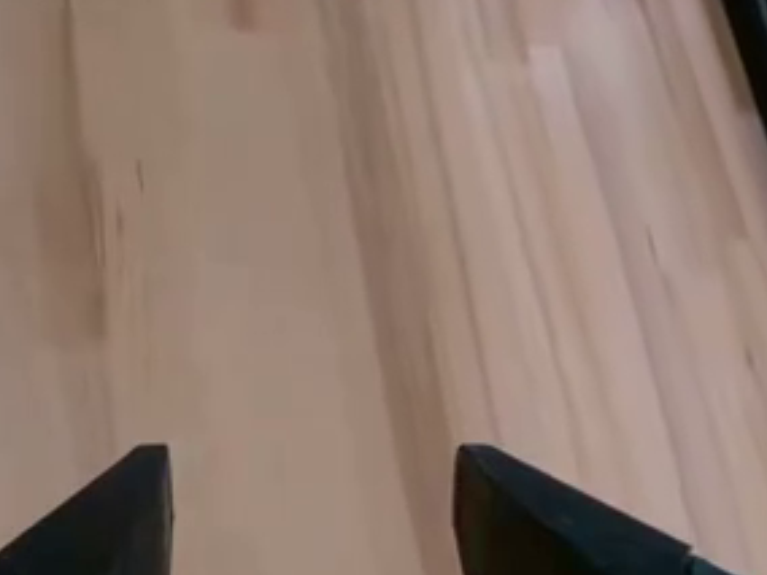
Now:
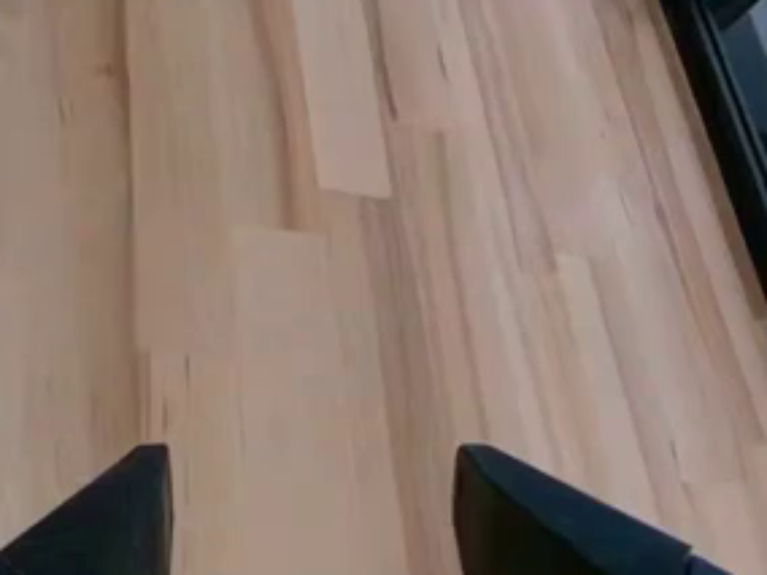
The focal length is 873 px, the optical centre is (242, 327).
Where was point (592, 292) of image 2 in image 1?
[569, 85]
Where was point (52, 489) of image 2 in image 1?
[7, 305]
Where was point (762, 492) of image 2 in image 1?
[743, 281]
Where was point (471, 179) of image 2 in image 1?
out of view
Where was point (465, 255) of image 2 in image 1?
[433, 49]
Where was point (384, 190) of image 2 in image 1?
out of view
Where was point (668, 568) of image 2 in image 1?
on the gripper
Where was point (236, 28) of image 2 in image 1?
out of view
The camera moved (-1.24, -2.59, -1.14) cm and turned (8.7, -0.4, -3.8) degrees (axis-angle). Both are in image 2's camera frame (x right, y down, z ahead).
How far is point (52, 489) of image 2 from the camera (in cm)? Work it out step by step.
Same point in image 1: (7, 305)
Lens distortion: small
With the camera's turn undone = (7, 305) rotated by (-8.7, 0.4, 3.8) degrees = (10, 422)
Shift in y = 422 - 489 = -67 px
Pixels from centre = 422 - 327 = 95 px
Depth = (focal length · move down - pixels from centre · move ahead) / shift = (873 · (-2.59) - 95 · (-1.14)) / (-67) = (-2261.07 - (-108.3)) / (-67) = -2152.77 / (-67) = 32.1 cm
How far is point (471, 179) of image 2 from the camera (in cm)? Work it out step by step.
Same point in image 1: out of view, so can't triangulate
Depth ≈ 46.7 cm
